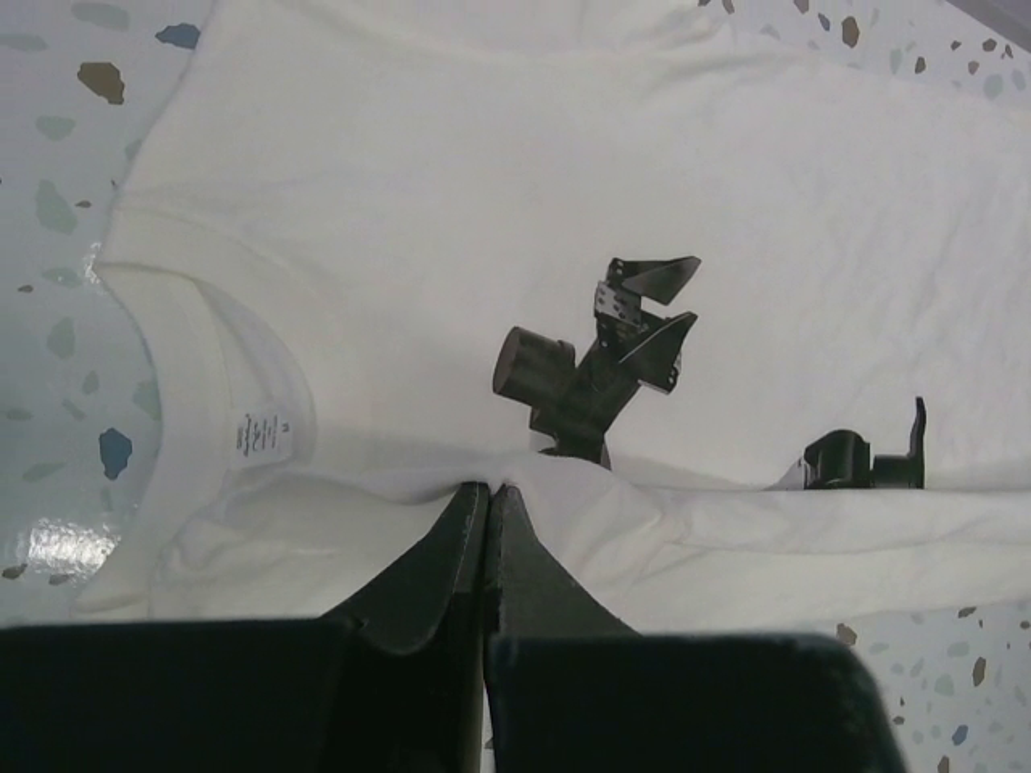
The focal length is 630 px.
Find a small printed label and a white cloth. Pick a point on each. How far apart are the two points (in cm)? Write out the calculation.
Small printed label: pixel (263, 442), depth ≈ 28.7 cm
White cloth: pixel (406, 177), depth ≈ 30.5 cm
Difference across the image ≈ 14.2 cm
Depth difference = 30.5 − 28.7 = 1.8 cm
Distance = √(difference across the image² + depth difference²) = √(14.2² + 1.8²) = 14.3 cm
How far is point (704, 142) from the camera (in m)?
0.357
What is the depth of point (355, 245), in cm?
29.8
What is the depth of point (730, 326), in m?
0.365
